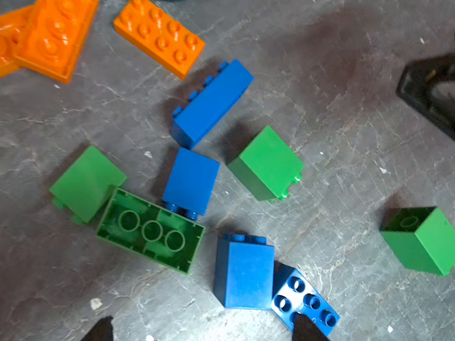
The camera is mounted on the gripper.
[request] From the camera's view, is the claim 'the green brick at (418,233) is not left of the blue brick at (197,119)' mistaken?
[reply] no
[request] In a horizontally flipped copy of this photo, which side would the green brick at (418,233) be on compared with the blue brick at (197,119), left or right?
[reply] left
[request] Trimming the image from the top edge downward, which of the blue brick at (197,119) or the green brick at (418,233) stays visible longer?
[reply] the green brick
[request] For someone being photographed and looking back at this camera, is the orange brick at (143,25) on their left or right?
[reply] right
